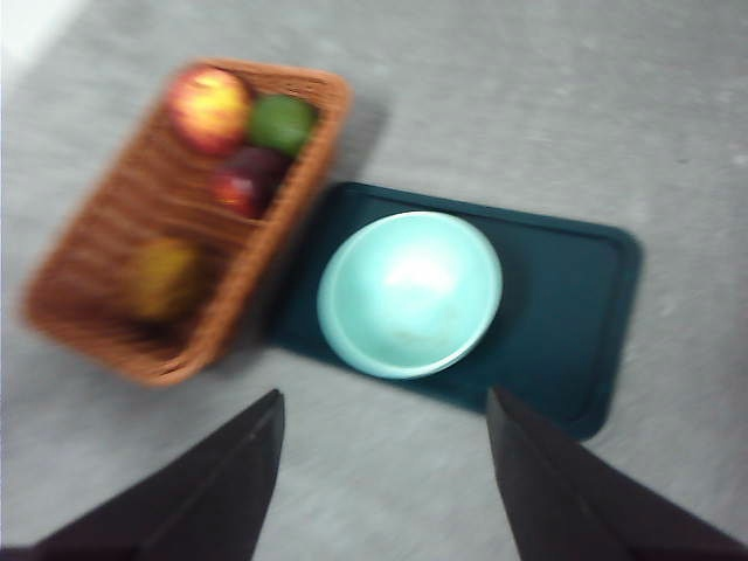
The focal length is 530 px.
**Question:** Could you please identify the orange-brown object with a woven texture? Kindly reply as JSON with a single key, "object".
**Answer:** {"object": "basket"}

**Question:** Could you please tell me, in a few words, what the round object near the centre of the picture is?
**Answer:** A light turquoise bowl

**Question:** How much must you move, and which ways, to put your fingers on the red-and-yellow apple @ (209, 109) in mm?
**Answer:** left 157 / up 42 / forward 397

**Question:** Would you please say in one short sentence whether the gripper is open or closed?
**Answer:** The gripper is open.

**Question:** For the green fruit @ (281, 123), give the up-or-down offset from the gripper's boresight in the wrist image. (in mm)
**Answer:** up 33

